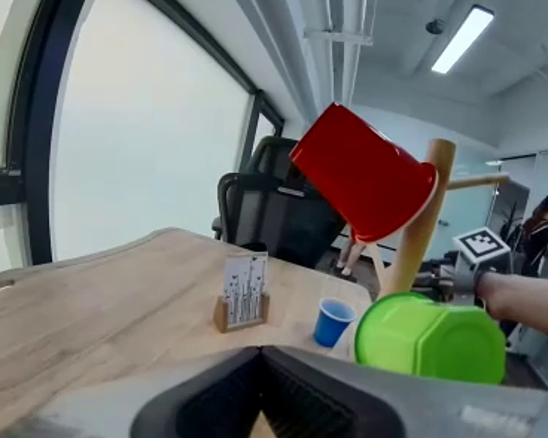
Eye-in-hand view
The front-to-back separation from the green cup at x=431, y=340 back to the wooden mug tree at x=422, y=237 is 7.3 centimetres.
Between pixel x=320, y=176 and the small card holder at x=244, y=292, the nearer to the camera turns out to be pixel x=320, y=176.
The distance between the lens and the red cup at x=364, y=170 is 12.5 centimetres.
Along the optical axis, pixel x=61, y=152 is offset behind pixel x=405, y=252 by 44.6 centimetres.
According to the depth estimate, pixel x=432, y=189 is 11.7 centimetres from the camera.
